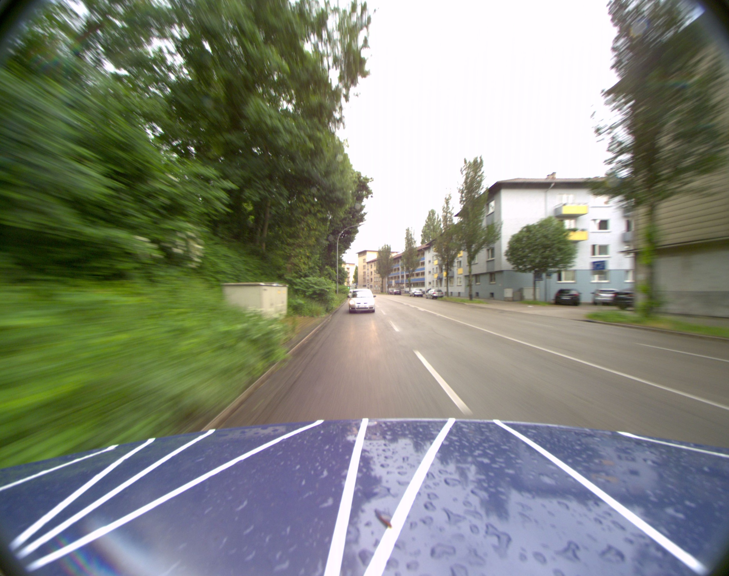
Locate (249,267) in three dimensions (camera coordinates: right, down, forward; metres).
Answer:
(-6.70, -1.36, 14.70)

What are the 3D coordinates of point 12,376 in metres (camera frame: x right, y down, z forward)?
(-3.13, 0.75, 2.27)

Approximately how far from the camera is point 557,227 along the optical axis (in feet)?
71.3

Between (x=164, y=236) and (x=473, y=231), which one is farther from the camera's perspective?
(x=473, y=231)

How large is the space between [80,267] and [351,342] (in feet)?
22.3

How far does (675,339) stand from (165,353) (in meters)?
12.4

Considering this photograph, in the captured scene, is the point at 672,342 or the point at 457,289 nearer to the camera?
the point at 672,342

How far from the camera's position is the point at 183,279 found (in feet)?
25.2

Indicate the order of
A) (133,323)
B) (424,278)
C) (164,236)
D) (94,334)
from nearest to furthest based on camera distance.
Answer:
(94,334) < (133,323) < (164,236) < (424,278)

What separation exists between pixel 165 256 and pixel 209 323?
3.05 metres

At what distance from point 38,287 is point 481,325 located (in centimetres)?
1186

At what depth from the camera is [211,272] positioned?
417 inches

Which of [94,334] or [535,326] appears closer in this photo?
[94,334]

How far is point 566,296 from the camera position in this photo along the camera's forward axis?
21.9m

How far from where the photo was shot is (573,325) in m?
9.63

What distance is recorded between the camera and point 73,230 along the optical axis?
16.4 ft

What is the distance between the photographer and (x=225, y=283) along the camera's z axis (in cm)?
1132

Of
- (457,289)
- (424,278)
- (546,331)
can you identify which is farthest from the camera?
(424,278)

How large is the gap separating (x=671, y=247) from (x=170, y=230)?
2093 cm

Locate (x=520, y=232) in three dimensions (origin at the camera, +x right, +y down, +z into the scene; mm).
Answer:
(13838, -5204, 22884)

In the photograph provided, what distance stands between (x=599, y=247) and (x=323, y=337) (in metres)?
35.5

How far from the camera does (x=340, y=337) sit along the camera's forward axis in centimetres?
897

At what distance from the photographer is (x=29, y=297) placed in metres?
4.18
